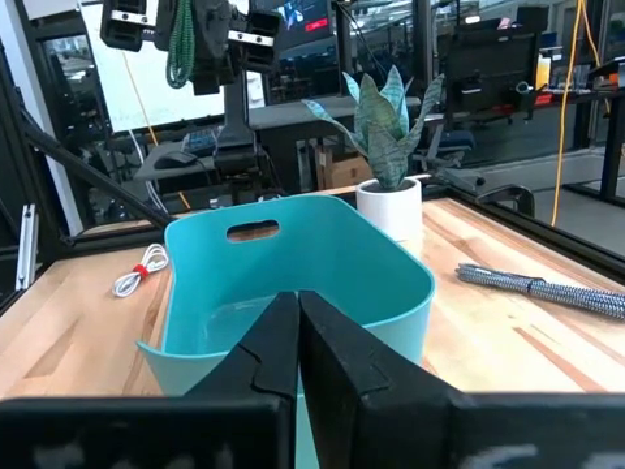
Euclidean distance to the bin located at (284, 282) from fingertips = 37.9 cm
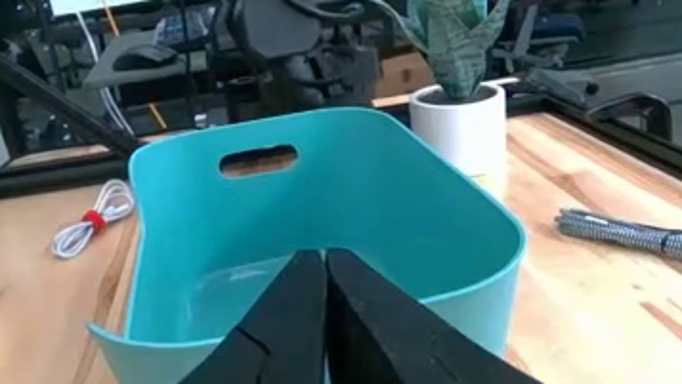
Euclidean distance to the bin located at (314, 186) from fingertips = 36.1 cm
